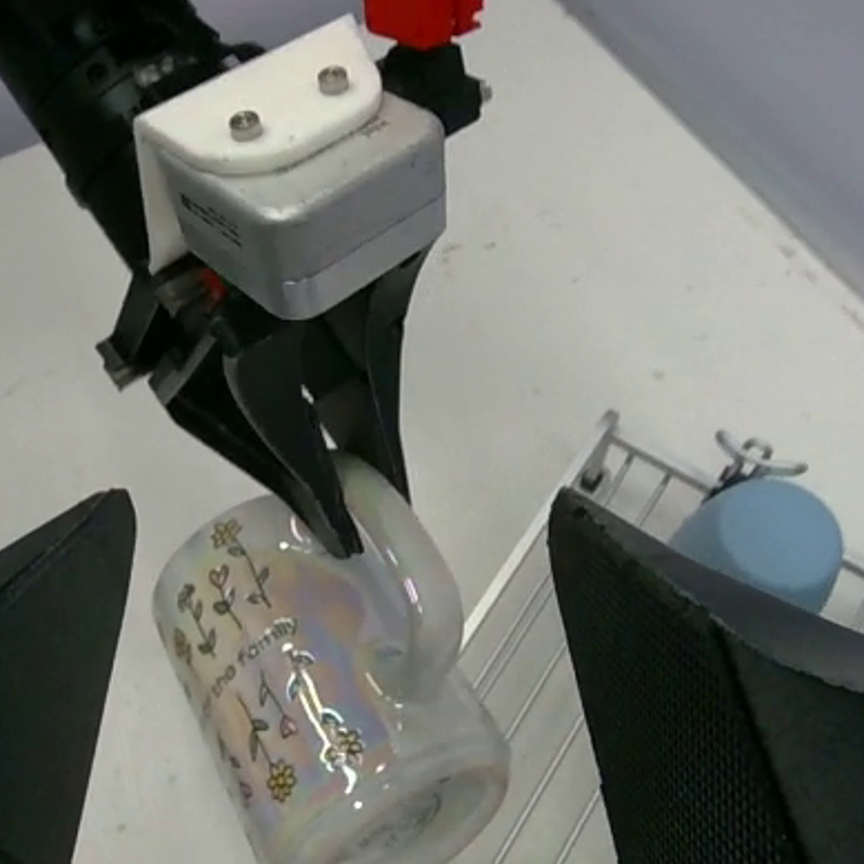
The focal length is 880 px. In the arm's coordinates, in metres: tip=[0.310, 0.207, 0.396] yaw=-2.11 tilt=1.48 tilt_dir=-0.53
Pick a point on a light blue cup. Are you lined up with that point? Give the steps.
Light blue cup: pixel (762, 531)
Going straight down, the gripper lands at: (385, 703)
Offset right in the picture ≈ 0.159 m
Offset up in the picture ≈ 0.092 m
Picture right, in the arm's axes = (cos(yaw), sin(yaw)) = (cos(-2.11), sin(-2.11)) = (-0.513, -0.858)
Picture up, in the arm's axes = (-sin(yaw), cos(yaw)) = (0.858, -0.513)
Move = offset right × picture right + offset up × picture up = 0.159 × (-0.513, -0.858) + 0.092 × (0.858, -0.513) = (-0.003, -0.184) m
Target = tip + move = (0.310, 0.207) + (-0.003, -0.184) = (0.307, 0.023) m
Length of the move = √((-0.003)² + (-0.184)²) = 0.184 m
Lined up (within 0.02 m)? 0.184 ≥ 0.02, so no
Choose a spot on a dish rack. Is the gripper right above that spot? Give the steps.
Dish rack: pixel (545, 851)
Going straight down, the gripper lands at: (385, 703)
Offset right in the picture ≈ 0.068 m
Offset up in the picture ≈ -0.013 m
Picture right, in the arm's axes = (cos(yaw), sin(yaw)) = (cos(-2.11), sin(-2.11)) = (-0.513, -0.858)
Picture up, in the arm's axes = (-sin(yaw), cos(yaw)) = (0.858, -0.513)
Move = offset right × picture right + offset up × picture up = 0.068 × (-0.513, -0.858) + (-0.013) × (0.858, -0.513) = (-0.046, -0.052) m
Target = tip + move = (0.310, 0.207) + (-0.046, -0.052) = (0.264, 0.155) m
Length of the move = √((-0.046)² + (-0.052)²) = 0.069 m
Lined up (within 0.02 m)? 0.069 ≥ 0.02, so no
